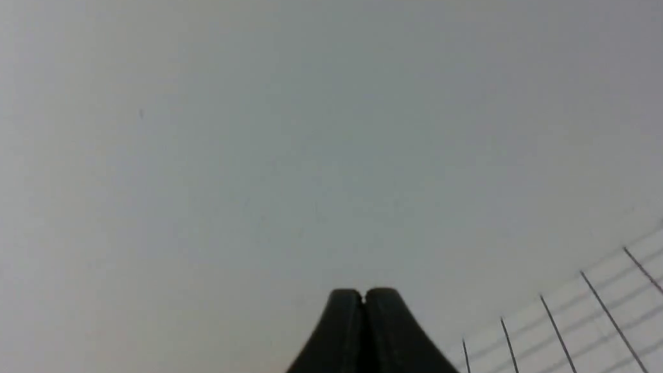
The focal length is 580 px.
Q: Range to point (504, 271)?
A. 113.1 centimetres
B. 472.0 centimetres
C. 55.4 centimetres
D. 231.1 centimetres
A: C. 55.4 centimetres
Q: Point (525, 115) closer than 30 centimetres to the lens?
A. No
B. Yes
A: A. No
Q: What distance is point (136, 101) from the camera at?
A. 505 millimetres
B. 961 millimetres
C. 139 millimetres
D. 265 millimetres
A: A. 505 millimetres
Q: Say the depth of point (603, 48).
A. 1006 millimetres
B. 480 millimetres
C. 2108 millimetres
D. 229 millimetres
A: B. 480 millimetres
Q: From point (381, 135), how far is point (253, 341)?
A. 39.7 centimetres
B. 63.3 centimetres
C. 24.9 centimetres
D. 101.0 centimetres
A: C. 24.9 centimetres
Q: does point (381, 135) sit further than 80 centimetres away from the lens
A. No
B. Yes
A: A. No
